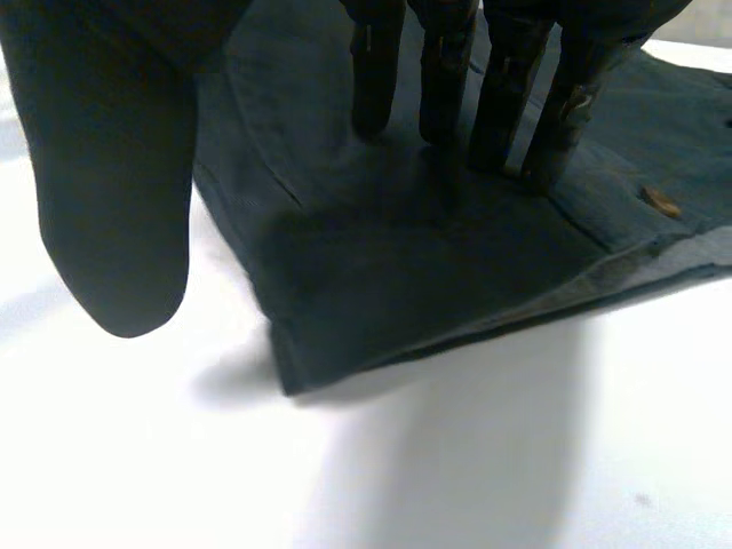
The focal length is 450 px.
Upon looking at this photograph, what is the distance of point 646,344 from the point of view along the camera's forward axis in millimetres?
296

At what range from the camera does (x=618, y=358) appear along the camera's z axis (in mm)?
291

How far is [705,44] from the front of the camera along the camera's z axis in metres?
0.60

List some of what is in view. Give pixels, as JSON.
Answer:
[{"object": "small brown stud", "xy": [660, 203]}, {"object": "shorts", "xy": [344, 287]}]

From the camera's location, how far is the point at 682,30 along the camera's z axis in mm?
610
